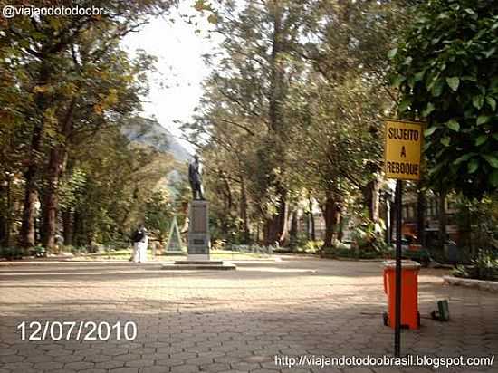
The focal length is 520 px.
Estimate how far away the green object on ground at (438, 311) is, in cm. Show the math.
Endpoints: (440, 299), (440, 321)
Physical span ≈ 29.9 cm
Span in pixels = 321 − 299 = 22 px
Depth = focal length × physical span ÷ span in pixels = 520 × 29.9 ÷ 22 = 706.7 cm
